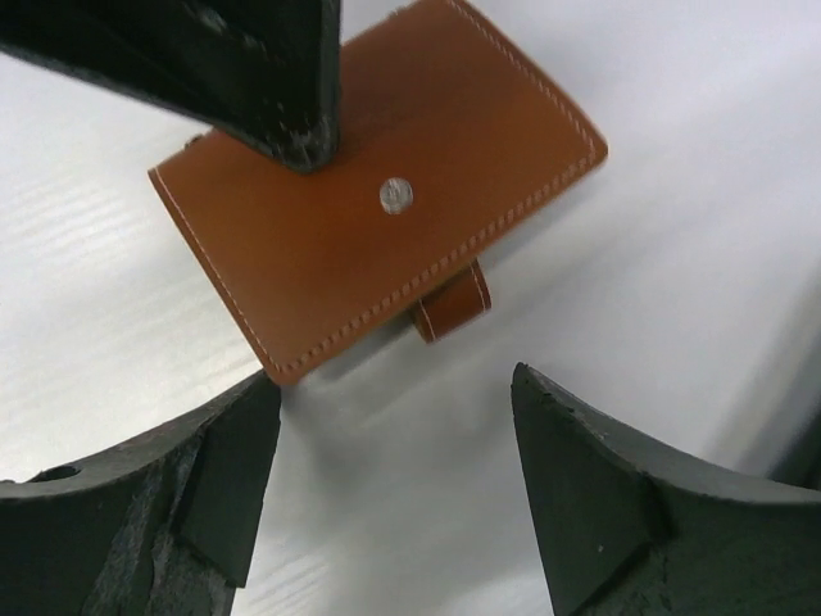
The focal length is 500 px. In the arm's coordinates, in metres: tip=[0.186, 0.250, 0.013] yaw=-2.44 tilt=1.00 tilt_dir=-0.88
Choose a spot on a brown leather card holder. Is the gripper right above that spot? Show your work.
Brown leather card holder: pixel (312, 257)
Where the gripper would land: (397, 380)
Gap right in the picture ~ -0.023 m
Gap up in the picture ~ 0.031 m
Picture right, in the arm's axes = (cos(yaw), sin(yaw)) = (cos(-2.44), sin(-2.44)) = (-0.764, -0.645)
Picture up, in the arm's axes = (-sin(yaw), cos(yaw)) = (0.645, -0.764)
Move = gap right * picture right + gap up * picture up = -0.023 * (-0.764, -0.645) + 0.031 * (0.645, -0.764) = (0.038, -0.009) m
Target = tip + move = (0.186, 0.250) + (0.038, -0.009) = (0.224, 0.241) m
Length of the move = sqrt(0.038**2 + (-0.009)**2) = 0.039 m
Lined up (within 0.02 m)? 0.039 >= 0.02, so no
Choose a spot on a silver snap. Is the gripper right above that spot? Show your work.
Silver snap: pixel (394, 193)
Where the gripper would land: (397, 380)
Gap right in the picture ~ -0.002 m
Gap up in the picture ~ 0.049 m
Picture right, in the arm's axes = (cos(yaw), sin(yaw)) = (cos(-2.44), sin(-2.44)) = (-0.764, -0.645)
Picture up, in the arm's axes = (-sin(yaw), cos(yaw)) = (0.645, -0.764)
Move = gap right * picture right + gap up * picture up = -0.002 * (-0.764, -0.645) + 0.049 * (0.645, -0.764) = (0.033, -0.036) m
Target = tip + move = (0.186, 0.250) + (0.033, -0.036) = (0.219, 0.214) m
Length of the move = sqrt(0.033**2 + (-0.036)**2) = 0.049 m
Lined up (within 0.02 m)? 0.049 >= 0.02, so no
